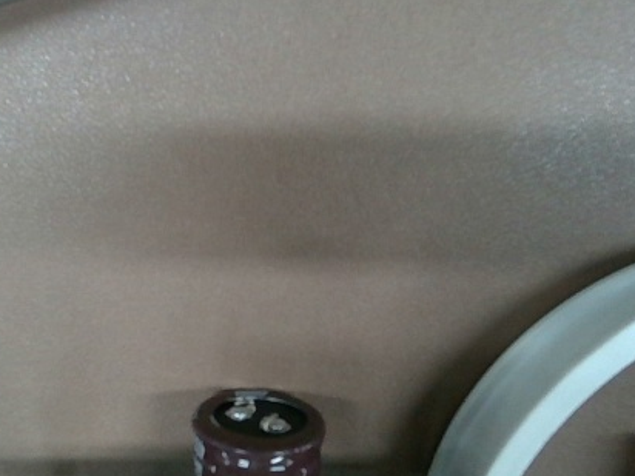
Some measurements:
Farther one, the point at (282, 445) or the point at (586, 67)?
The point at (586, 67)

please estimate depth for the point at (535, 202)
Roughly 0.144 m

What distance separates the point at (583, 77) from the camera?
Roughly 0.141 m

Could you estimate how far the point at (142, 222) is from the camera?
Roughly 0.135 m

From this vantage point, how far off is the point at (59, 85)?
Roughly 0.128 m

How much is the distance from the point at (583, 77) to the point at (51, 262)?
Roughly 0.127 m

